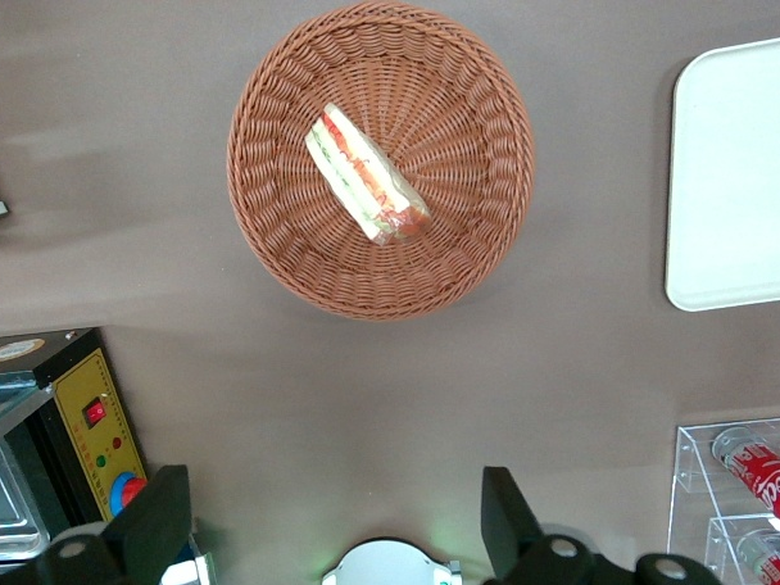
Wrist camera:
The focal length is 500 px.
With 0.81m more along my pointing direction, would I still be short of the basket located at (x=415, y=80)? Yes or no? no
Move the end effector until it points at the basket located at (x=415, y=80) — how far in each direction, sideways and vertical? A rough figure will do. 0.05m to the right and 0.22m up
